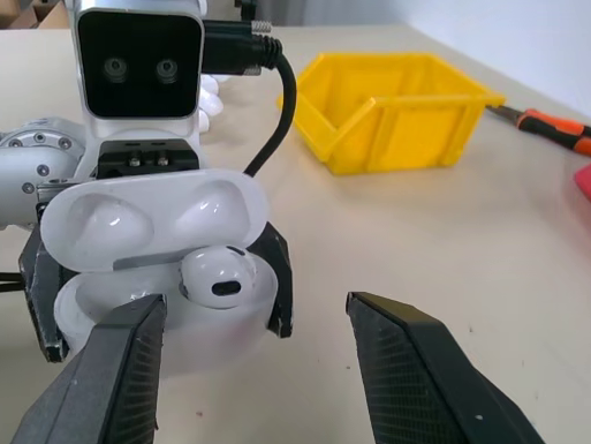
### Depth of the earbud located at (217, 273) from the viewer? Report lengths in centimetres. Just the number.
10.5

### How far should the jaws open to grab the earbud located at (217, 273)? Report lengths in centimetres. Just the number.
1.8

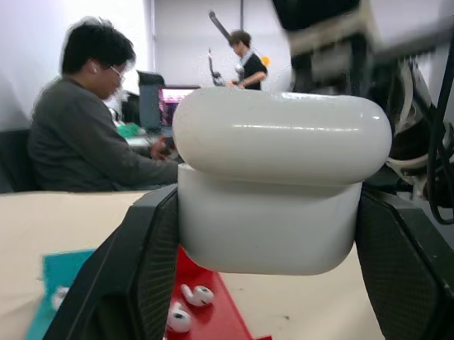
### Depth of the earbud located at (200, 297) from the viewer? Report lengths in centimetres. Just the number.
28.5

